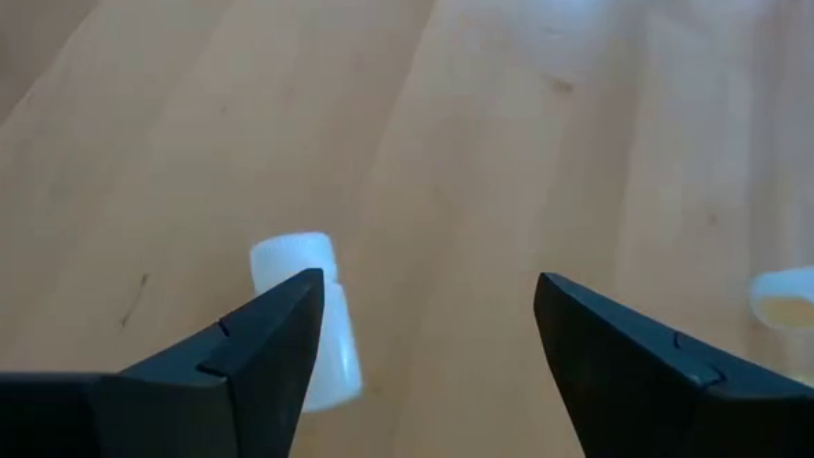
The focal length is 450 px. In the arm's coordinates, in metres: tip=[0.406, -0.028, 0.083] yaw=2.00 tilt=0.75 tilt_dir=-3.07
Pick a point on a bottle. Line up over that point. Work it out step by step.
Bottle: pixel (337, 354)
Spot straight below the gripper: (351, 326)
Gap right in the picture ≈ -0.009 m
Gap up in the picture ≈ -0.011 m
Picture right, in the arm's axes = (cos(yaw), sin(yaw)) = (cos(2.00), sin(2.00)) = (-0.416, 0.909)
Picture up, in the arm's axes = (-sin(yaw), cos(yaw)) = (-0.909, -0.416)
Move = gap right × picture right + gap up × picture up = -0.009 × (-0.416, 0.909) + (-0.011) × (-0.909, -0.416) = (0.014, -0.004) m
New position = tip + move = (0.406, -0.028) + (0.014, -0.004) = (0.420, -0.032) m
Distance to move = √(0.014² + (-0.004)²) = 0.015 m
Lined up already (within 0.02 m)? 0.015 < 0.02, so yes
